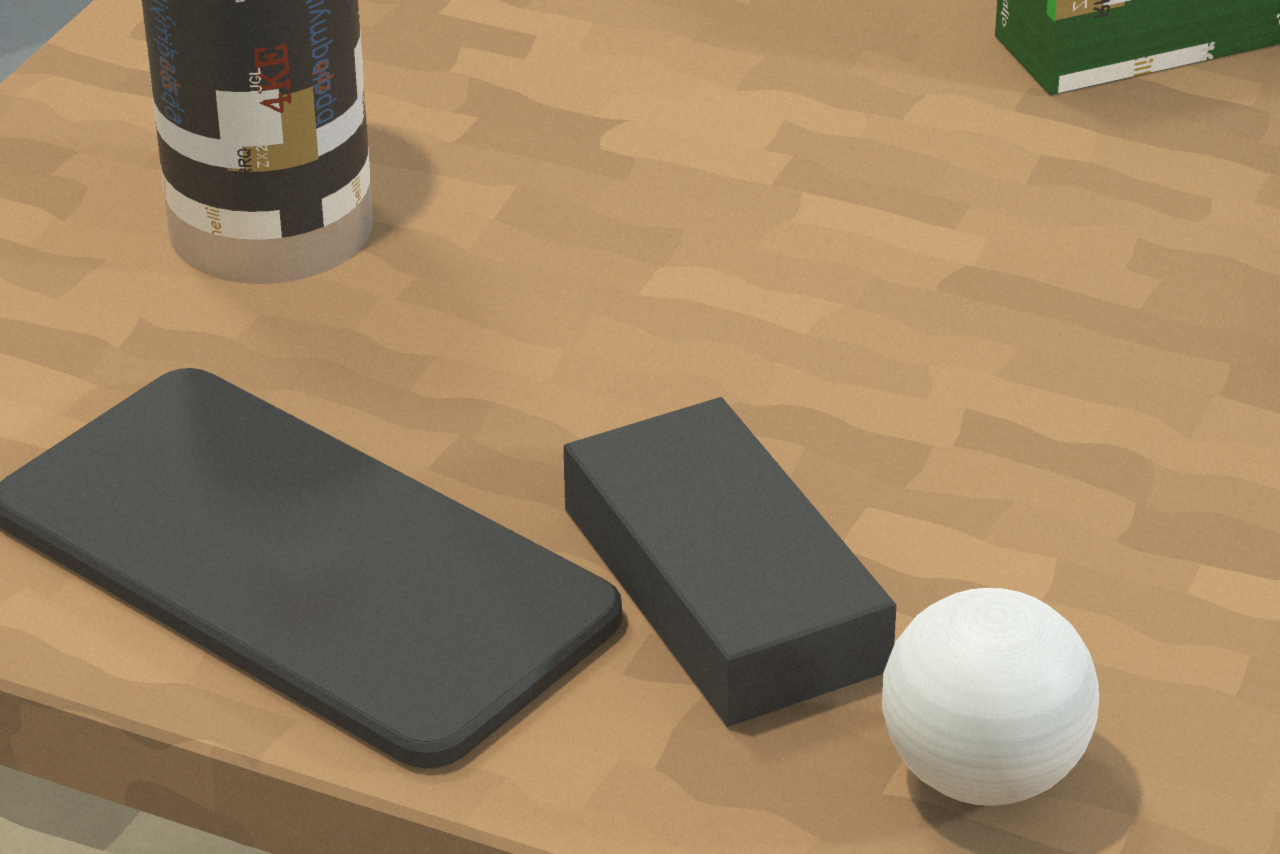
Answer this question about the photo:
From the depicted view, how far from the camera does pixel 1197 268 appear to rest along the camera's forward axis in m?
0.928

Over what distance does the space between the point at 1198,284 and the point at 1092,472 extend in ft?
0.301

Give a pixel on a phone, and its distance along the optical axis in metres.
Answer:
(311,565), 0.816 metres

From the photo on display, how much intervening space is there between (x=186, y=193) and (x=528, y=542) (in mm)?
164

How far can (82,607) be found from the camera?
2.681 ft

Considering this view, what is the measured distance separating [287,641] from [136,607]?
45 mm

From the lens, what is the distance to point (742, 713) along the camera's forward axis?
0.780 m

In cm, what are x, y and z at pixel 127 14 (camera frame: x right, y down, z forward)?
(-16.1, -13.0, 104.2)

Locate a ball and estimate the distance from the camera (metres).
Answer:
(990, 696), 0.728 metres

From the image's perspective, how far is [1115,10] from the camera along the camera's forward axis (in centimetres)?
98.9

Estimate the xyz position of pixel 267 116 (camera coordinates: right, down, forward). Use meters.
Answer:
(-0.100, -0.083, 0.892)

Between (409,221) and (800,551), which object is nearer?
(800,551)

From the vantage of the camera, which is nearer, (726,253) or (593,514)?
(593,514)

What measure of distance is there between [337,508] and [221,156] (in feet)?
0.398

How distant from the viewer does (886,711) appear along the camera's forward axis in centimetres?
74.8

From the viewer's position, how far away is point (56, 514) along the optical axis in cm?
83.3

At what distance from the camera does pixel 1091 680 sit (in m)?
0.742

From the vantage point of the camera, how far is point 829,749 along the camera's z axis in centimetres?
77.5

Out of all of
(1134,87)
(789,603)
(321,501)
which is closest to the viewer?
(789,603)
